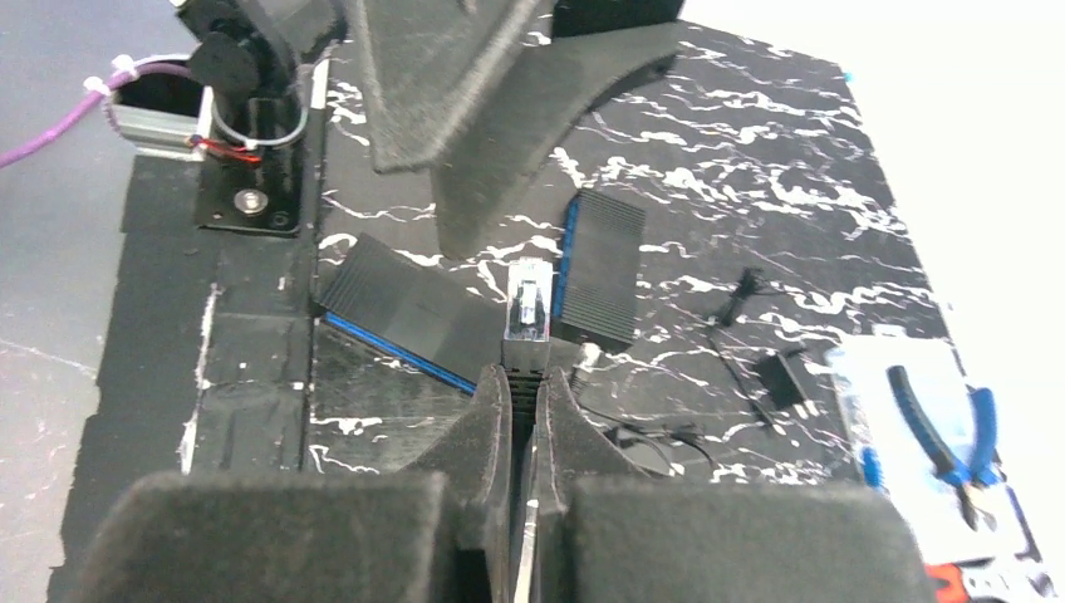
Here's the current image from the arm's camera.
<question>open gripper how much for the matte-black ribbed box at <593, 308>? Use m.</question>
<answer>About 0.067 meters.</answer>
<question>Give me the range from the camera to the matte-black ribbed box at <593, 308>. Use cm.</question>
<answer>Somewhere near 44.3 centimeters.</answer>
